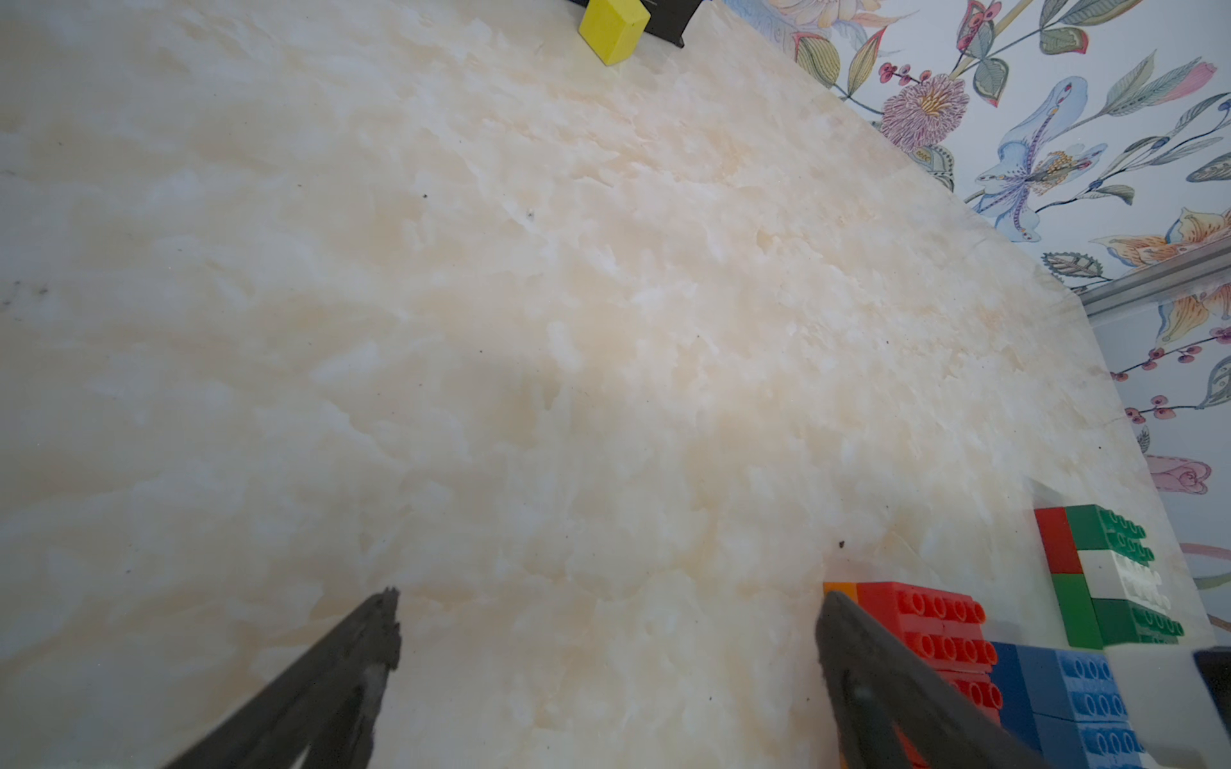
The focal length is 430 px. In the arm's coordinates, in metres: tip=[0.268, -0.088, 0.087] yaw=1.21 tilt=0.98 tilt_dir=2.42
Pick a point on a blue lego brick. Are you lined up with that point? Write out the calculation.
Blue lego brick: at (1079, 746)
Where the gripper would land, going straight down: (512, 604)
Offset right in the image: about 0.288 m
Offset up in the image: about -0.064 m
Image right, in the arm's axes = (cos(yaw), sin(yaw)) = (cos(1.21), sin(1.21)) = (0.353, 0.936)
Image up, in the arm's axes = (-sin(yaw), cos(yaw)) = (-0.936, 0.353)
Move = offset right * image right + offset up * image up = 0.288 * (0.353, 0.936) + (-0.064) * (-0.936, 0.353) = (0.162, 0.247) m
Goal = tip + move = (0.268, -0.088) + (0.162, 0.247) = (0.430, 0.159) m
Length of the move = sqrt(0.162^2 + 0.247^2) = 0.295 m
Lined up (within 0.02 m)? 0.295 >= 0.02, so no
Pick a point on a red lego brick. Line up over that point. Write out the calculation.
Red lego brick: at (1053, 519)
Where the gripper would land, going straight down: (512, 604)
Offset right in the image: about 0.435 m
Offset up in the image: about 0.050 m
Image right, in the arm's axes = (cos(yaw), sin(yaw)) = (cos(1.21), sin(1.21)) = (0.353, 0.936)
Image up, in the arm's axes = (-sin(yaw), cos(yaw)) = (-0.936, 0.353)
Move = offset right * image right + offset up * image up = 0.435 * (0.353, 0.936) + 0.050 * (-0.936, 0.353) = (0.107, 0.425) m
Goal = tip + move = (0.268, -0.088) + (0.107, 0.425) = (0.375, 0.337) m
Length of the move = sqrt(0.107^2 + 0.425^2) = 0.438 m
Lined up already (within 0.02 m)? 0.438 >= 0.02, so no
